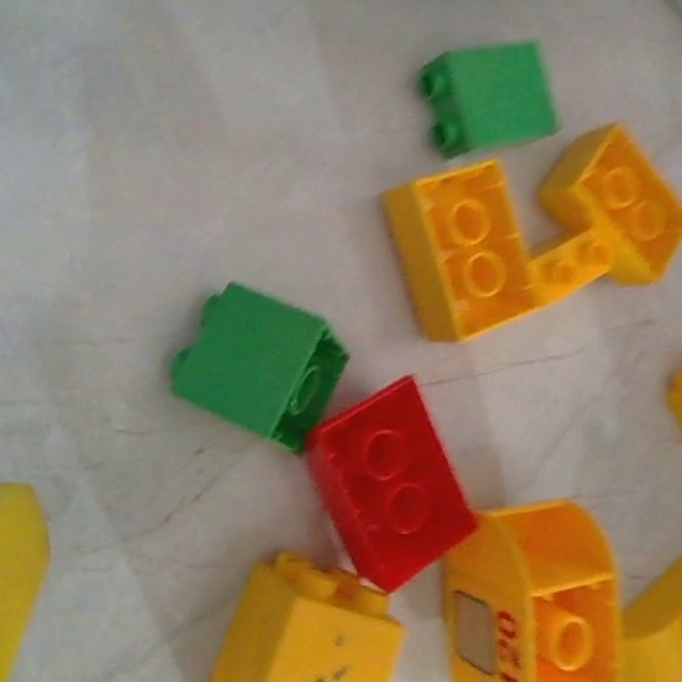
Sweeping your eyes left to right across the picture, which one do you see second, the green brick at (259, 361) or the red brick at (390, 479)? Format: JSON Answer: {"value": "the red brick"}
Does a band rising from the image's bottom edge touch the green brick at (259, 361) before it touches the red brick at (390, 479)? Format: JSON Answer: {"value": "no"}
